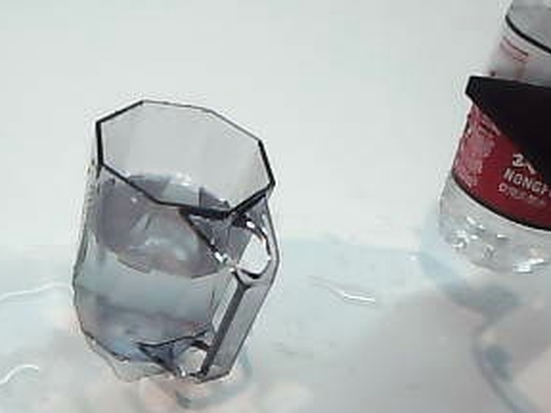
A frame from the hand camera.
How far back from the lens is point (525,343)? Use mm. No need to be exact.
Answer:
508
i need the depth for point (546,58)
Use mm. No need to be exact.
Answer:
412
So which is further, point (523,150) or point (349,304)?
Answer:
point (349,304)
